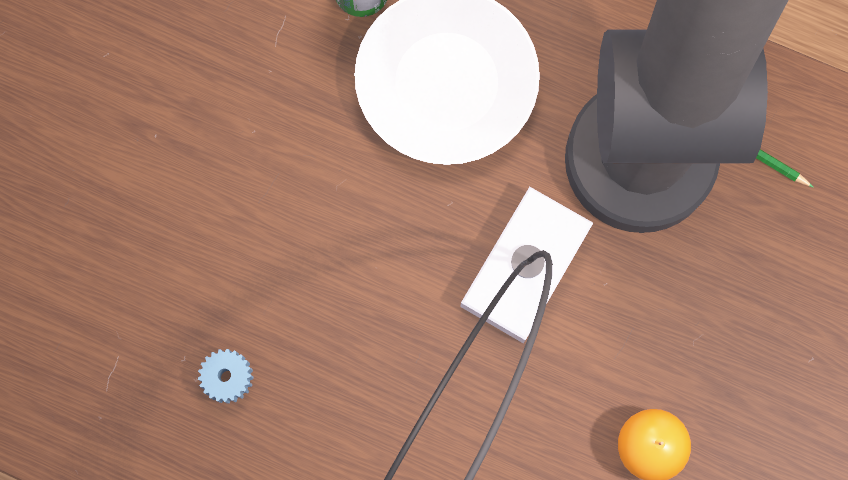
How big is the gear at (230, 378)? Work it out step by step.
Real span: about 4.7 cm
Edges: (201, 363), (247, 387)
Span in the image = sqrt((247 - 201)^2 + (387 - 363)^2) = 52 px
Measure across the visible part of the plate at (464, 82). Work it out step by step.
Real span: about 17.0 cm
Edges: (355, 82), (538, 82)
Span in the image = 538 - 355 = 183 px
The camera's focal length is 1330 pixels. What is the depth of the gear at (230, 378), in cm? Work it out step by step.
Distance = focal length * real span / span in the image = 1330 * 4.7 / 52 = 120.2 cm
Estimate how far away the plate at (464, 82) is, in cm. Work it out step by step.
Distance = focal length * real span / span in the image = 1330 * 17.0 / 183 = 123.6 cm
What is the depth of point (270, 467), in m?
1.192
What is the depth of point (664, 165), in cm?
110.5
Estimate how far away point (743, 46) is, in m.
0.888
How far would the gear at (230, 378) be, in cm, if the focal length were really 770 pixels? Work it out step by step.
Distance = focal length * real span / span in the image = 770 * 4.7 / 52 = 69.6 cm
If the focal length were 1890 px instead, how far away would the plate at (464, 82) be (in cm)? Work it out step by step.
Distance = focal length * real span / span in the image = 1890 * 17.0 / 183 = 175.6 cm
